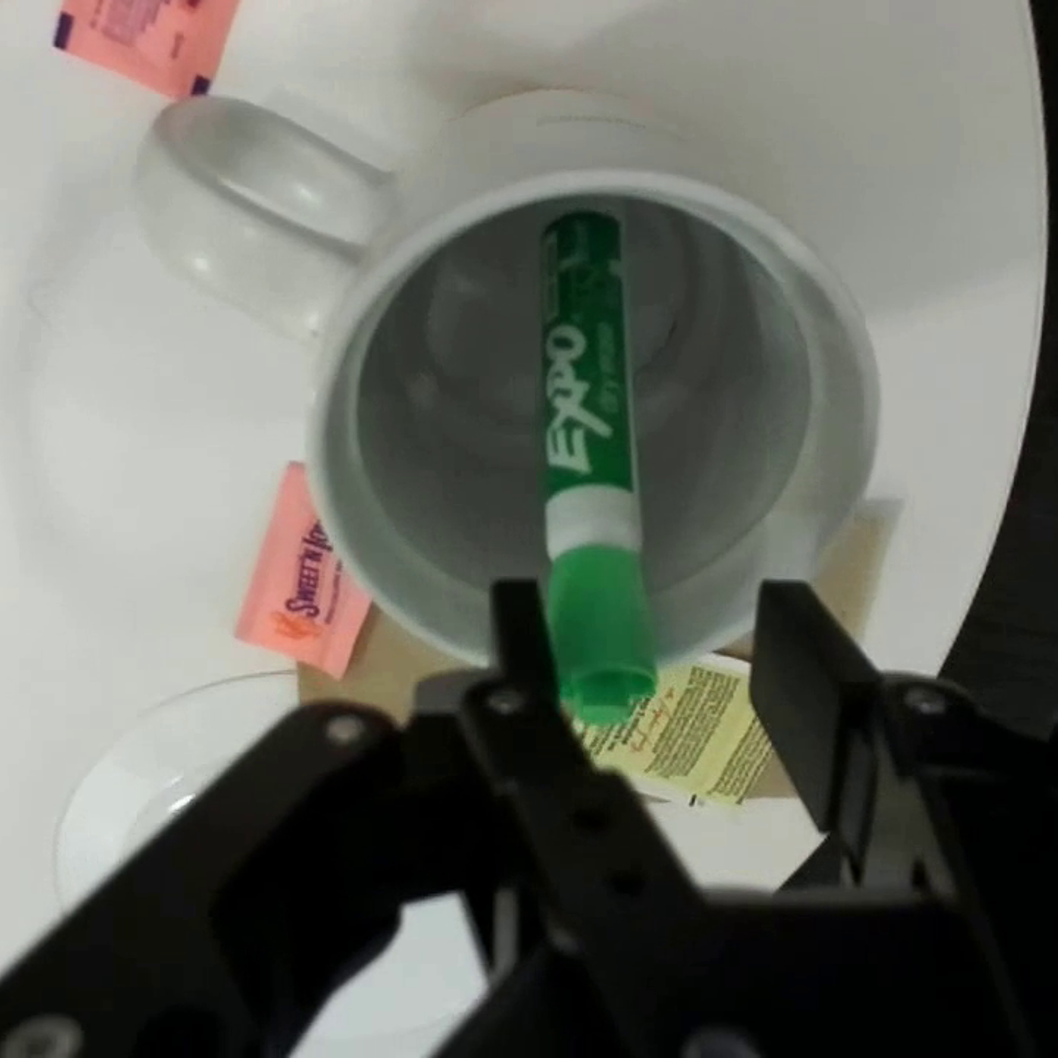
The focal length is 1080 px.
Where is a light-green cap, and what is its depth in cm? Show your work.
Pixel: (595, 578)
Endpoints: (587, 547), (616, 723)
Span in pixels = √((616 - 587)² + (723 - 547)²) = 178 px
True span ≈ 2.9 cm
Distance from the camera = focal length · true span / span in pixels = 1080 · 2.9 / 178 = 17.6 cm
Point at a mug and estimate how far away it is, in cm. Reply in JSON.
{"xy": [379, 259], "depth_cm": 15.4}
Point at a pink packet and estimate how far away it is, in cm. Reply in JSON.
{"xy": [307, 604], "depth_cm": 31.1}
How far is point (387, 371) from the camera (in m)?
0.227
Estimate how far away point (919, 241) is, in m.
0.262
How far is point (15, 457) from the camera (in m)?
0.292
